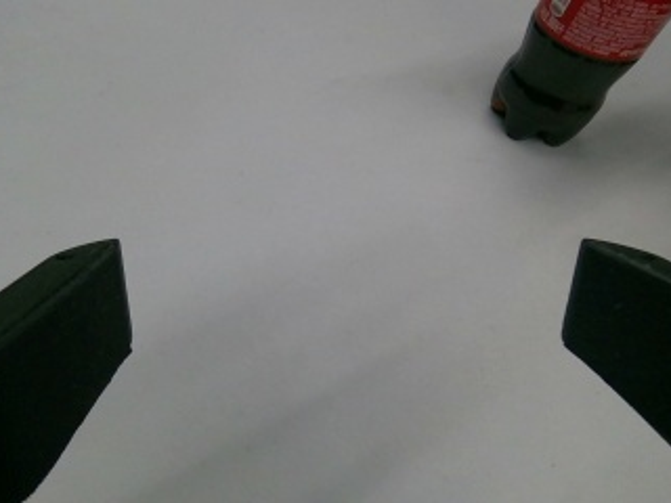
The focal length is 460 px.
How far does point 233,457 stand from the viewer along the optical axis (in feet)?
0.554

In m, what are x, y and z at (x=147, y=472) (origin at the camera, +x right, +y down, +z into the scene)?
(-0.068, 0.080, 0.161)

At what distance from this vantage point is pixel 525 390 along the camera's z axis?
0.203m

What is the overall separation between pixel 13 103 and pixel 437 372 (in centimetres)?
26.4

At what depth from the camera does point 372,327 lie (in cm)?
20.7

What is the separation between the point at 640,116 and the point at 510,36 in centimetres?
11.0

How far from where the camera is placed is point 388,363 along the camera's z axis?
0.199 metres

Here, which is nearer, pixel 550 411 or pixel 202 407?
pixel 202 407

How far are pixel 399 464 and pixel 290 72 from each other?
0.775ft

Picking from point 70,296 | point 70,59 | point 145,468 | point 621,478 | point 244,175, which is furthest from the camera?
point 70,59

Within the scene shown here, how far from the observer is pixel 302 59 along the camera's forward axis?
0.302m

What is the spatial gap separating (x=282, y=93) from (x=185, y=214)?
10.7cm

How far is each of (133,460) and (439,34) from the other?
336mm

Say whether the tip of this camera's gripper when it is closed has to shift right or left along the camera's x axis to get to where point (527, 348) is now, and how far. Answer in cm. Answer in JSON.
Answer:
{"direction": "right", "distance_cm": 8.4}

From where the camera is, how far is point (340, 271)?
220 millimetres

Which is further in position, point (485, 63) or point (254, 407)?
point (485, 63)

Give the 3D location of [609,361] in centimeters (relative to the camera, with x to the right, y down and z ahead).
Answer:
(5.2, 2.1, 8.8)

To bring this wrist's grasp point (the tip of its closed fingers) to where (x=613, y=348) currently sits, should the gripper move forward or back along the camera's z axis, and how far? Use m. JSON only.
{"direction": "back", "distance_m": 0.027}

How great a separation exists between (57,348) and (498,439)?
0.574 ft

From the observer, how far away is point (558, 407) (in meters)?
0.201

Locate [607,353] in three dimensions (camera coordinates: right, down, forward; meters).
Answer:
(0.051, 0.019, 0.088)

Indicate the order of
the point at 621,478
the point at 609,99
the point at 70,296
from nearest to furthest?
1. the point at 70,296
2. the point at 621,478
3. the point at 609,99

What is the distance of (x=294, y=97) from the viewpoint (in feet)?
0.923

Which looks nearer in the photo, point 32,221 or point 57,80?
point 32,221

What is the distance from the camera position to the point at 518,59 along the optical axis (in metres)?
0.271

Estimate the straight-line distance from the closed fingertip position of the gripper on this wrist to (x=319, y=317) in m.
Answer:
0.095

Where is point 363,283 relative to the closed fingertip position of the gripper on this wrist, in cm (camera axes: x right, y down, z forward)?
(0.8, 0.8, 10.4)
